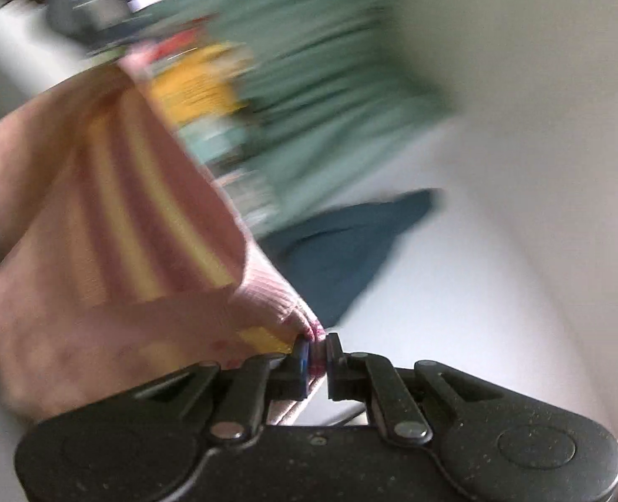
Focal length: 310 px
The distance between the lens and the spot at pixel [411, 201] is 5.5 ft.
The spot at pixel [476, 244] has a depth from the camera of 5.6 ft.
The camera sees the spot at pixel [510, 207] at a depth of 5.0 ft.
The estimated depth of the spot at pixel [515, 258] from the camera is 5.4 ft.
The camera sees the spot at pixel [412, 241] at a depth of 5.8 ft.
